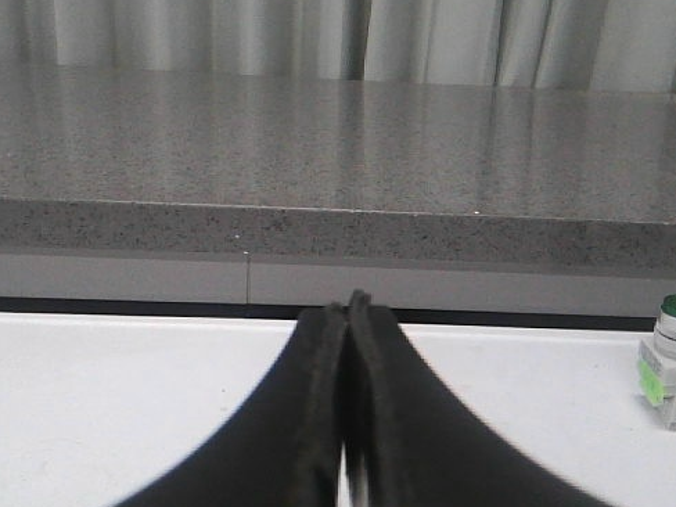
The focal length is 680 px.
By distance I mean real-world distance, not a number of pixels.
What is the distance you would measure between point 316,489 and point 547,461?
37.5 cm

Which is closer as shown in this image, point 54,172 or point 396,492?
point 396,492

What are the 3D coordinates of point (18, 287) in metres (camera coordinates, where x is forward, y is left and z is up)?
(0.559, 0.258, -0.027)

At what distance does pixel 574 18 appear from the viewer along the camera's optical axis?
1.057m

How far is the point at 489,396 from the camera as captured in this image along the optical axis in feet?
1.540

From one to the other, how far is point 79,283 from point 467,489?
0.532 metres

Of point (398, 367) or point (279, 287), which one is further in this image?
point (279, 287)

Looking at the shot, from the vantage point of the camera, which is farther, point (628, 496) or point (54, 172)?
point (54, 172)

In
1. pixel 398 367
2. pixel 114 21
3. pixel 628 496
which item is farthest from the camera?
pixel 114 21

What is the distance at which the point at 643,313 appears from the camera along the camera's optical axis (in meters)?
0.552

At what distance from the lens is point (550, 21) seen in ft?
3.453

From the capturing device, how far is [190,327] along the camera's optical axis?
21.10 inches

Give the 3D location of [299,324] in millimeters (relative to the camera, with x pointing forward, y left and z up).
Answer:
(117, 6, -12)

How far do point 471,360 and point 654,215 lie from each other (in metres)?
0.182

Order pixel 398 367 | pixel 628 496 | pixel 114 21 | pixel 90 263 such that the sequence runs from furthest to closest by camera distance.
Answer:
pixel 114 21 → pixel 90 263 → pixel 628 496 → pixel 398 367

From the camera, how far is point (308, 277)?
550 mm

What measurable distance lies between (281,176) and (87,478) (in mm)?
287

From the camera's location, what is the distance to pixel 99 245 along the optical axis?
524 mm

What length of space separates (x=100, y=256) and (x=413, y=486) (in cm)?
50.9

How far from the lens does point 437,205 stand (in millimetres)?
530

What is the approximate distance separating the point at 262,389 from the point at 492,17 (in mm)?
1055

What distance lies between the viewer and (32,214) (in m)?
0.512

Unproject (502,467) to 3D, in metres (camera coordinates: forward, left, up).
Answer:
(0.072, -0.017, -0.022)
